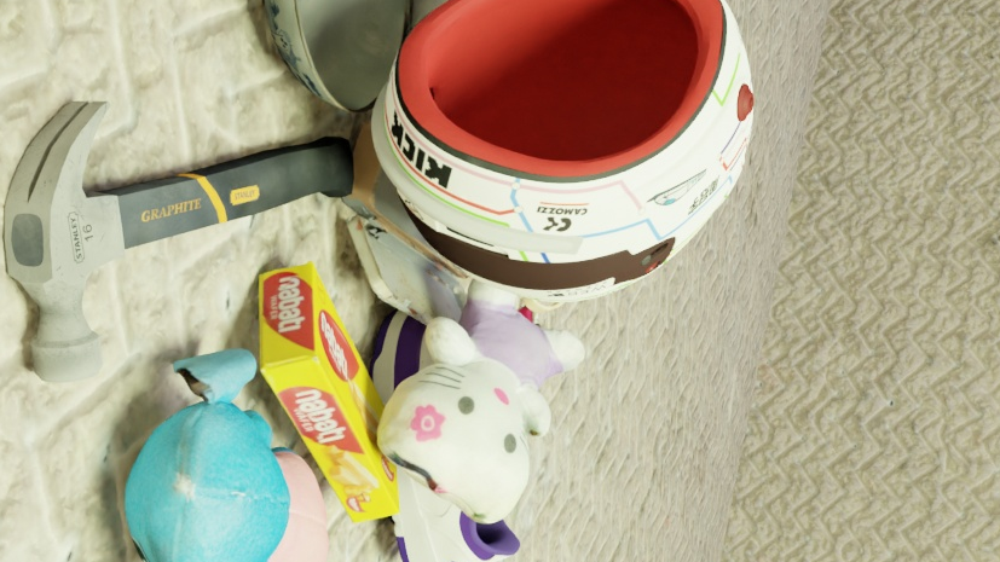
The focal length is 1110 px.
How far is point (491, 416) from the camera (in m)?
0.838
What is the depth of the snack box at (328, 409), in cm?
81.5
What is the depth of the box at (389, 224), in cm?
93.5
